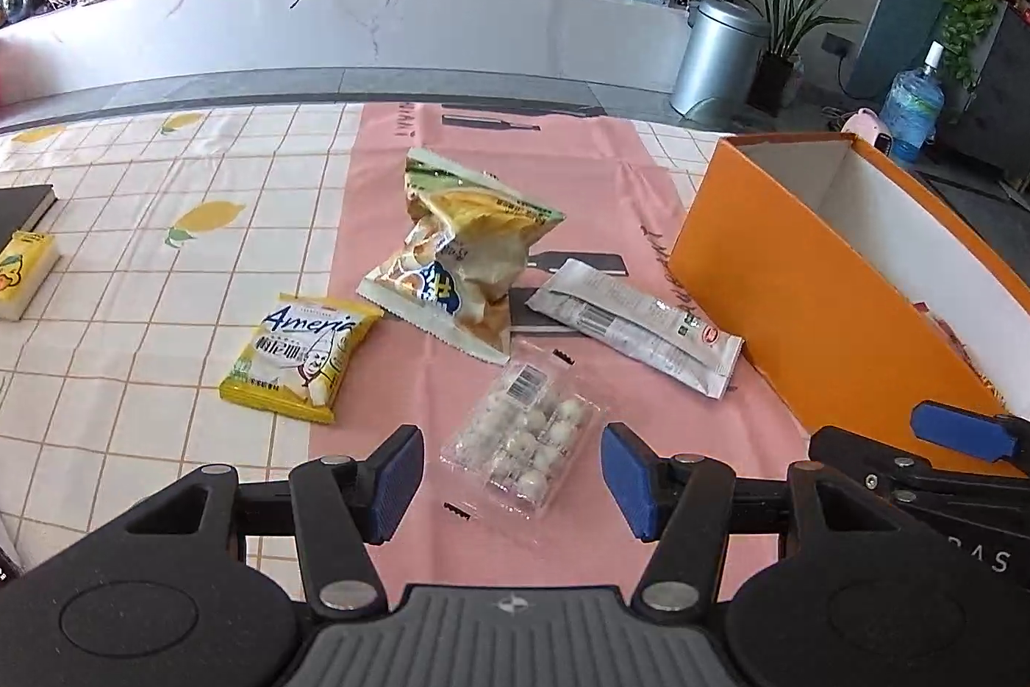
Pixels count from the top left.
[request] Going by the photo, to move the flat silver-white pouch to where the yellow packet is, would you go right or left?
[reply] Left
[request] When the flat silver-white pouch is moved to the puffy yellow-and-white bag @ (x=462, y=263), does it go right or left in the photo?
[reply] Left
